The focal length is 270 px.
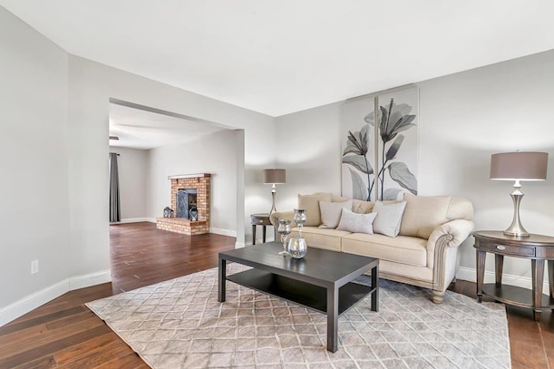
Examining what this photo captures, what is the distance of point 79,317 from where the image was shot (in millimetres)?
2230

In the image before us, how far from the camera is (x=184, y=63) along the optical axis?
9.89 ft

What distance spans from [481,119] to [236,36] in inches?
112

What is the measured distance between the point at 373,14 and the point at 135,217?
8.73 metres

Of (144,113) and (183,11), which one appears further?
(144,113)

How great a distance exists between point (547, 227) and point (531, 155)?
0.88 meters

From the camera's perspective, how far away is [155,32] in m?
2.44

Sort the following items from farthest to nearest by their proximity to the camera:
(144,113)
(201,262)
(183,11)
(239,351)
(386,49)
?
(144,113) → (201,262) → (386,49) → (183,11) → (239,351)

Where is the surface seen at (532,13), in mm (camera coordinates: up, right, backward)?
(1367, 2043, -2153)

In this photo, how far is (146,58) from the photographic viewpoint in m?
2.92

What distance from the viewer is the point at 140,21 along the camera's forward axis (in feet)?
7.50

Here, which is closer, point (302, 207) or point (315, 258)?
point (315, 258)

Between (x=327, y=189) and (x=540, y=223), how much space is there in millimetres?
2573

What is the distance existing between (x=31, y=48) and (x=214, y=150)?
418 cm

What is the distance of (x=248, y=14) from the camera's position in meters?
2.18

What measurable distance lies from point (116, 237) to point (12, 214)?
396 centimetres

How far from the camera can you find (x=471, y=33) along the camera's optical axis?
7.93 ft

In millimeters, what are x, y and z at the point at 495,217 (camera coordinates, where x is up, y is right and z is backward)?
(-361, 2411, -2956)

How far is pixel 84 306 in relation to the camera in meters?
2.43

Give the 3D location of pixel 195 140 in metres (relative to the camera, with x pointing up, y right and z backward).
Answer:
(1.14, -2.13, -7.08)

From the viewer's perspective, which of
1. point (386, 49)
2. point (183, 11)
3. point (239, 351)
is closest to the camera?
point (239, 351)

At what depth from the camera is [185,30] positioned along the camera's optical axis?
2.41 m

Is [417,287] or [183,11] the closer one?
[183,11]
